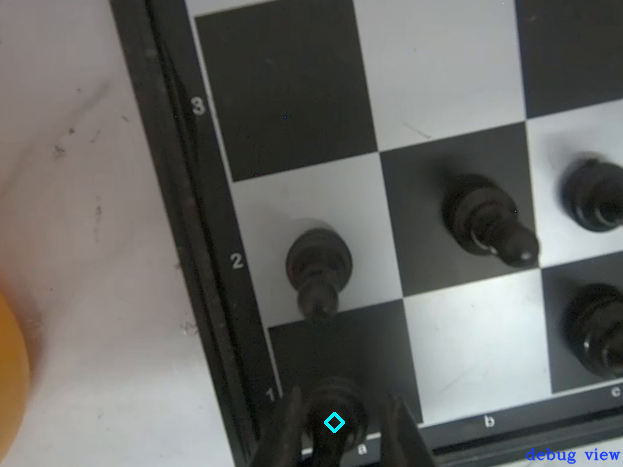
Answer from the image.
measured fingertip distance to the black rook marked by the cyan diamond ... 0.2 cm.
